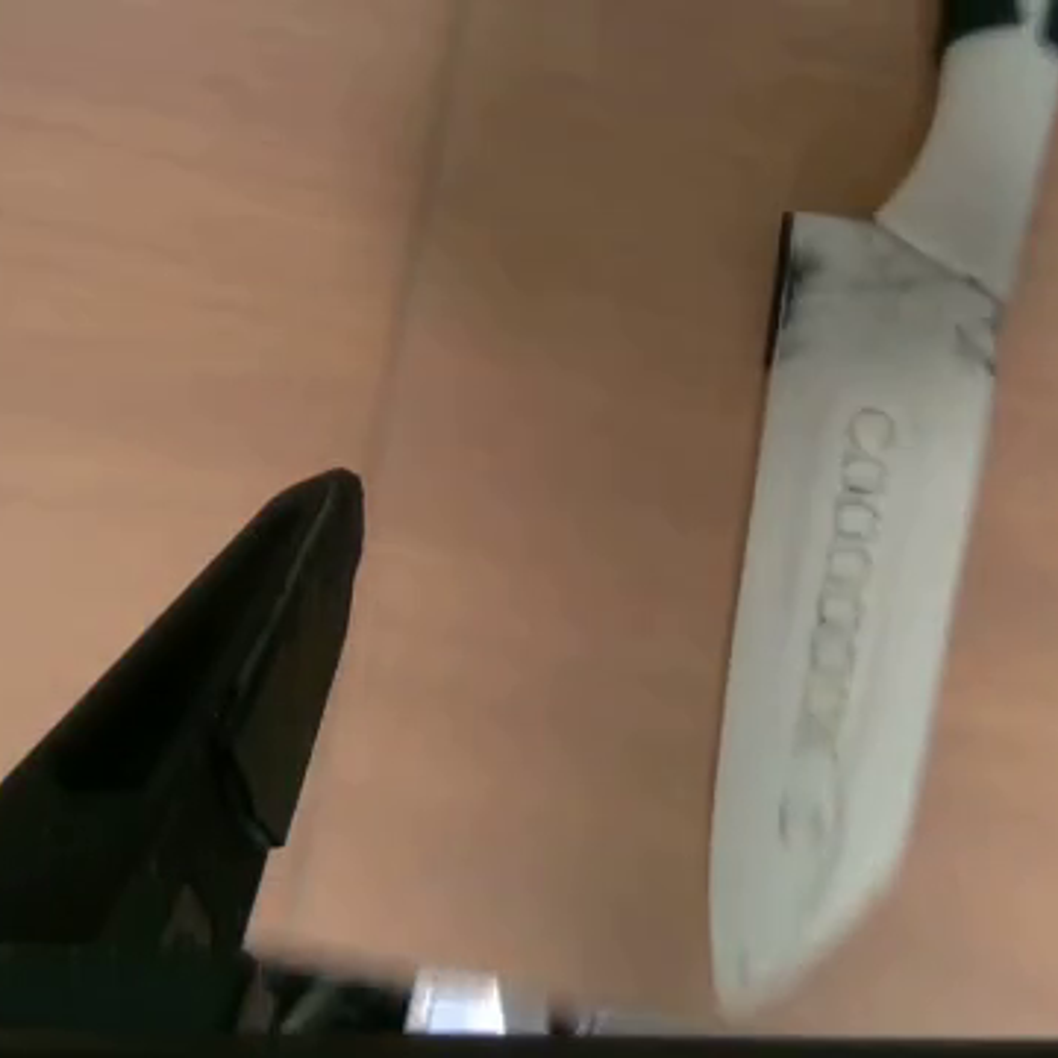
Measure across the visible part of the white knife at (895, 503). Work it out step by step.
Physical size ≈ 4.5 cm
Endpoints: (756, 473), (971, 520)
Size in pixels = √((971 − 756)² + (520 − 473)²) = 220 px
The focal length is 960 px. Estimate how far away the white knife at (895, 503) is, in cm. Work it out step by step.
Depth = focal length × physical size / size in pixels = 960 × 4.5 / 220 = 19.6 cm
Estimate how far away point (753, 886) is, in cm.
19.3
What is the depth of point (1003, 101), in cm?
18.1
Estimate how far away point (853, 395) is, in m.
0.186
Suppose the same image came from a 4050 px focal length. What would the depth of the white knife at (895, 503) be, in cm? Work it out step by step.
Depth = focal length × physical size / size in pixels = 4050 × 4.5 / 220 = 82.8 cm
